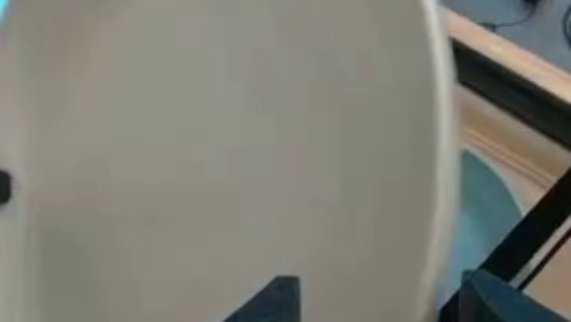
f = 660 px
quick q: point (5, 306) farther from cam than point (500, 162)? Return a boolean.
false
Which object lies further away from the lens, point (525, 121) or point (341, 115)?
point (525, 121)
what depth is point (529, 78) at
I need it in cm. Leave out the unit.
42.0
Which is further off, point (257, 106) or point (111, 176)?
point (111, 176)
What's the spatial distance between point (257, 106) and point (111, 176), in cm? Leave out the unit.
7.0
